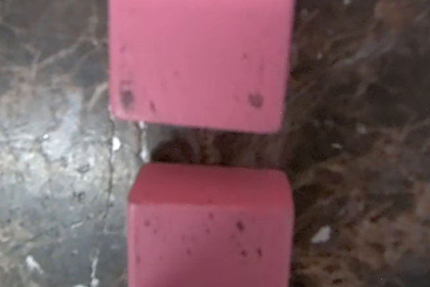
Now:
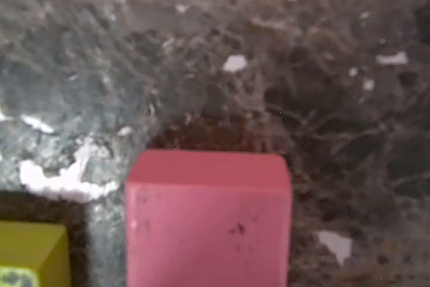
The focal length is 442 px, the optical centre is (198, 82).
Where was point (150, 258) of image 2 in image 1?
moved
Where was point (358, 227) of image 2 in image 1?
out of view
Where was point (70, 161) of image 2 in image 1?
out of view
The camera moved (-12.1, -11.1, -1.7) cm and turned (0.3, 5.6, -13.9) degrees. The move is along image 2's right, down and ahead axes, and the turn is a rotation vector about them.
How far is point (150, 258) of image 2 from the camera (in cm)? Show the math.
Same point in image 1: it moved, so can't triangulate
Estimated depth: about 7.7 cm
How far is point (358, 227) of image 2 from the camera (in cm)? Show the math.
Same point in image 1: out of view, so can't triangulate
Estimated depth: about 8.8 cm
